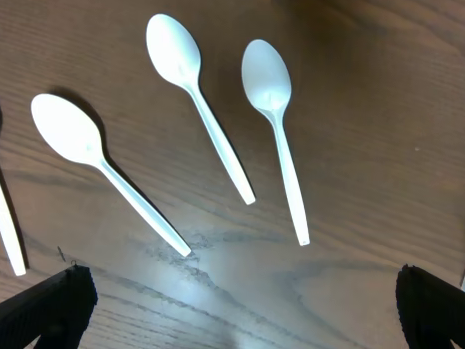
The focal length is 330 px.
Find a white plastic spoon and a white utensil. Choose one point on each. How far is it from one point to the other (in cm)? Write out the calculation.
White plastic spoon: at (66, 127), depth ≈ 25.5 cm
White utensil: at (173, 50), depth ≈ 25.6 cm
Difference in the image plane ≈ 10.4 cm
Depth difference = 25.6 − 25.5 = 0.1 cm
Straight-line distance = √(difference in the image plane² + depth difference²) = √(10.4² + 0.1²) = 10.4 cm
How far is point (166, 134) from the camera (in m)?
0.262
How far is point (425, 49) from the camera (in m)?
0.260
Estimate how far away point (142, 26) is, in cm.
25.9
